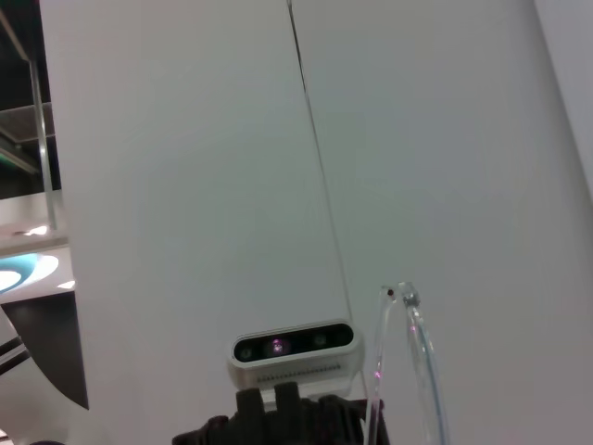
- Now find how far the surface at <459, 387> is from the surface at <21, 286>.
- 3.442 meters.
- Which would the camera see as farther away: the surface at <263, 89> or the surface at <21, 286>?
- The surface at <21, 286>.
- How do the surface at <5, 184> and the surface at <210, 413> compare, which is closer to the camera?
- The surface at <210, 413>.
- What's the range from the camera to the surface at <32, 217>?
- 3.936 meters.
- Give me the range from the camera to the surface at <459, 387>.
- 0.788 meters.
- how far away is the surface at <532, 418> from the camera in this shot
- 0.778 meters.
